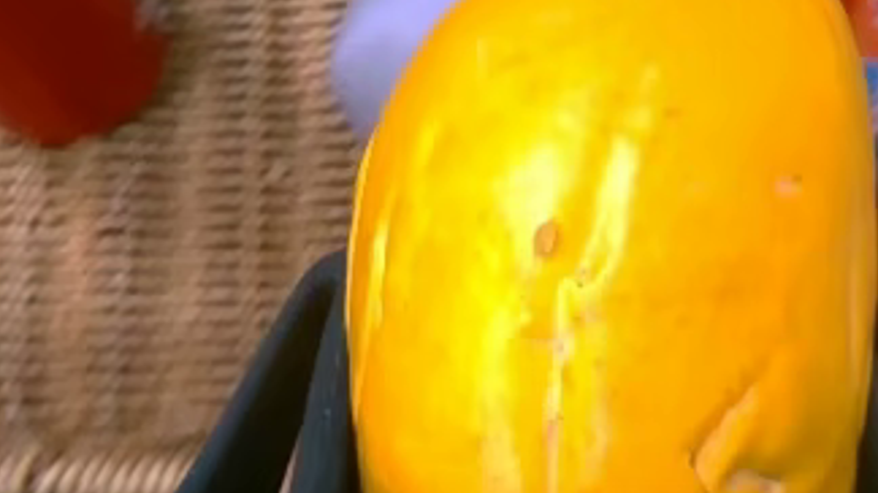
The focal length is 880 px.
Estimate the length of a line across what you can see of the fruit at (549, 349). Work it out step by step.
Actual span ~ 5.6 cm
Opposite edges: (348, 349), (871, 349)
Span in pixels = 871 - 348 = 523 px
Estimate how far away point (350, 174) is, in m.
0.237
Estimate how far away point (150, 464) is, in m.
0.160
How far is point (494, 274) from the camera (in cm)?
8.6
